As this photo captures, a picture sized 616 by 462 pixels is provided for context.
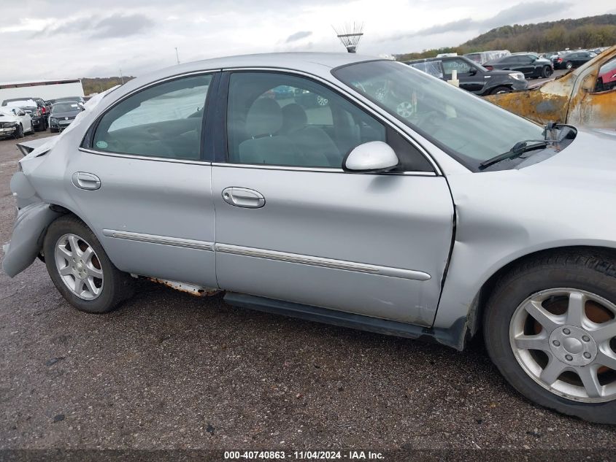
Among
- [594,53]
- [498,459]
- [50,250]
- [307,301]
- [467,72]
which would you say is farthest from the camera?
[594,53]

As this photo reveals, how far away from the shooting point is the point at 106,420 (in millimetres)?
2611

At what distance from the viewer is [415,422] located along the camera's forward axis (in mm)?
2401

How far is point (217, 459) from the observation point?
2.28m

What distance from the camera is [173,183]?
299cm

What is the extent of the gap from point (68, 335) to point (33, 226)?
817 mm

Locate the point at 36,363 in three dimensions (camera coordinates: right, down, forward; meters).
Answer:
(-1.66, 0.81, 3.22)

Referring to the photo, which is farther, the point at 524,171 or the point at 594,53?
the point at 594,53

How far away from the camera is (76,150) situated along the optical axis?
11.4ft

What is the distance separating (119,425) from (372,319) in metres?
1.36

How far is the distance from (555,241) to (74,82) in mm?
61004

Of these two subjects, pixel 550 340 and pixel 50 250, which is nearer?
pixel 550 340

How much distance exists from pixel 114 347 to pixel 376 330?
1.72 meters

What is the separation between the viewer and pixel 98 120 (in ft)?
11.3

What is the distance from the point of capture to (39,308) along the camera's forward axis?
13.1 ft

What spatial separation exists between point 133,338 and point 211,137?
1441 mm

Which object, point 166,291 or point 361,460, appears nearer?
point 361,460

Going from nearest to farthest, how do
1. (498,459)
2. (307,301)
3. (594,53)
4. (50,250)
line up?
(498,459), (307,301), (50,250), (594,53)

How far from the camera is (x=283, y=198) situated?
2.66 meters

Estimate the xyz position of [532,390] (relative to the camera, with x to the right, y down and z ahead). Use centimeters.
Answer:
(102, 73, 239)

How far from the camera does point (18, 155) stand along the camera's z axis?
48.0 ft

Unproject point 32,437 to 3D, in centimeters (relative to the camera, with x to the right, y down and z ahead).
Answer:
(-133, 100, 253)

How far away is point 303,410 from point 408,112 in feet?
5.16
